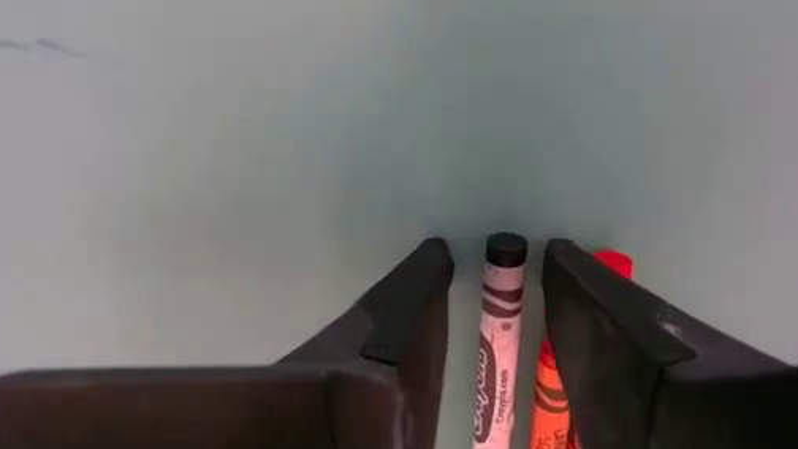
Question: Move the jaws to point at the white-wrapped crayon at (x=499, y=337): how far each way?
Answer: 0.1 cm to the right, 1.1 cm down

